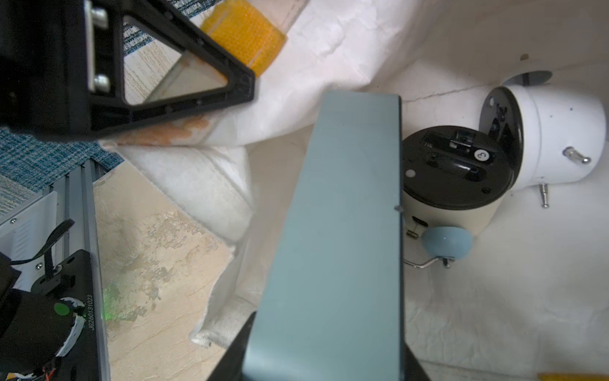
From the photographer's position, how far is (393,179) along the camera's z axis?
9.7 centimetres

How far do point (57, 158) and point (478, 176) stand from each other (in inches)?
25.41

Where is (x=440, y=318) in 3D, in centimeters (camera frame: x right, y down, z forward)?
(10.8, 9.3, 18.8)

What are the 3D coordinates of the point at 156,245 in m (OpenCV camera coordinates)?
(-0.187, 0.065, 0.326)

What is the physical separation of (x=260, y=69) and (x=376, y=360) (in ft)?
0.450

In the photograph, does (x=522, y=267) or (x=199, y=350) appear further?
(x=199, y=350)

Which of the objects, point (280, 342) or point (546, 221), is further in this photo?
point (546, 221)

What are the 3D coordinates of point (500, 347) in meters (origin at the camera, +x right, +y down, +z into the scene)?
(0.140, 0.104, 0.168)

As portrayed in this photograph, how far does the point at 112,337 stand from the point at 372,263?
1.051 feet

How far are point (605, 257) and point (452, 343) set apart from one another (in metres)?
0.130

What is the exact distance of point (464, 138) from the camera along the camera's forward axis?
178mm

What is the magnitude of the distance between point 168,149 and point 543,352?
26.3cm

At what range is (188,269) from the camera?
29.0 centimetres

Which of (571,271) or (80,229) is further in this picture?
(80,229)

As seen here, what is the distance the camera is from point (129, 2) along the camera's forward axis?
10.0cm

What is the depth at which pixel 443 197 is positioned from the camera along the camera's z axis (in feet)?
0.524

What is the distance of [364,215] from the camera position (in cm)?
8.9

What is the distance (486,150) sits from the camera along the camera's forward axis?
170 millimetres

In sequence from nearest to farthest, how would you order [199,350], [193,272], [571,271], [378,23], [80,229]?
1. [378,23]
2. [571,271]
3. [199,350]
4. [193,272]
5. [80,229]

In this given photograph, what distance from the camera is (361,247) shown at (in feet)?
0.269

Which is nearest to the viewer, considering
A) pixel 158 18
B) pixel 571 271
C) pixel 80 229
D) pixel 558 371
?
pixel 158 18

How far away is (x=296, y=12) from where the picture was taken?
5.21 inches

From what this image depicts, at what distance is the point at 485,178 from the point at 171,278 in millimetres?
318
